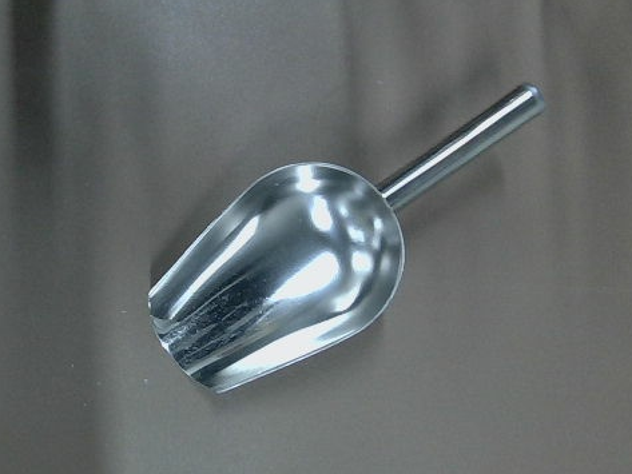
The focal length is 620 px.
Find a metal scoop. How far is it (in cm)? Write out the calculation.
Pixel: (295, 267)
Endpoints: (322, 163), (390, 299)
Size in the image = √((390 − 322)² + (299 − 163)²) = 152 px
True size ≈ 8.2 cm
Depth = focal length × true size ÷ size in the image = 620 × 8.2 ÷ 152 = 33.4 cm
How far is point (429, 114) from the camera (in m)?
0.374
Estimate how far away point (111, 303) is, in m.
0.368
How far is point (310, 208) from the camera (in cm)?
34.7
